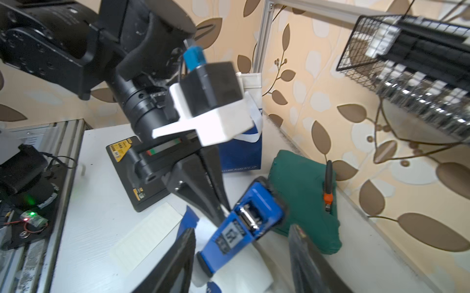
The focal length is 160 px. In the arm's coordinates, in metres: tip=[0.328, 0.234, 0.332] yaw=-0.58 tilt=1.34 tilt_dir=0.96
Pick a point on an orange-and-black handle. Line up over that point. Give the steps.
Orange-and-black handle: pixel (328, 174)
Where the gripper would land: below the image
Error right in the image: about 0.269 m
Error up in the image: about 0.249 m
Image right, in the arm's axes = (cos(yaw), sin(yaw)) = (cos(-0.58), sin(-0.58)) = (0.836, -0.548)
Image up, in the arm's axes = (-sin(yaw), cos(yaw)) = (0.548, 0.836)
Move = error right * image right + error up * image up = 0.269 * (0.836, -0.548) + 0.249 * (0.548, 0.836) = (0.361, 0.061) m
New position = tip + move = (0.328, 0.234) + (0.361, 0.061) = (0.689, 0.295) m
Length of the move = sqrt(0.361^2 + 0.061^2) = 0.366 m
Lined up before moving (within 0.02 m)? 0.366 >= 0.02, so no
